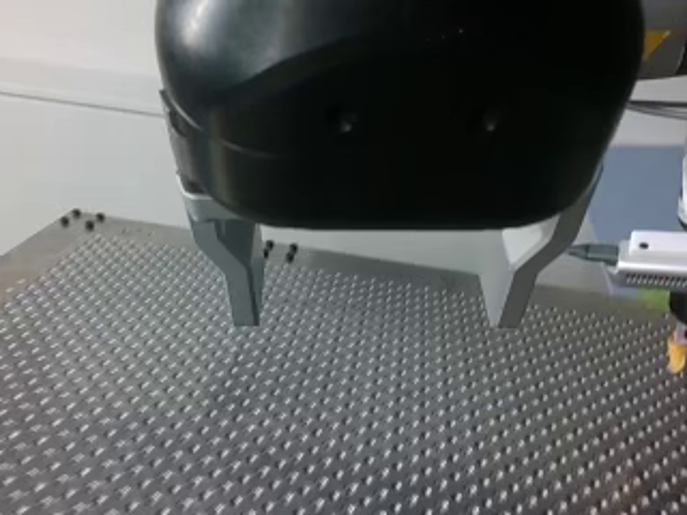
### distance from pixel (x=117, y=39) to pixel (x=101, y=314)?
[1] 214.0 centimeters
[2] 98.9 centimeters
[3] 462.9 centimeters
[2] 98.9 centimeters

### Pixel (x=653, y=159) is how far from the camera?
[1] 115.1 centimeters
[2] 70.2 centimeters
[1] 115.1 centimeters

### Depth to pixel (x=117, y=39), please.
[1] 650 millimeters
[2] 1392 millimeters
[2] 1392 millimeters

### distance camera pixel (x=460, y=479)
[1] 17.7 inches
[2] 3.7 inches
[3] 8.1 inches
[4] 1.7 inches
[1] 17.7 inches

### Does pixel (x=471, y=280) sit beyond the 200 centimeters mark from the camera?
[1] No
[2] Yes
[1] No

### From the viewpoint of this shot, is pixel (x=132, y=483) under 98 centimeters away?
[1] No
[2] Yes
[2] Yes

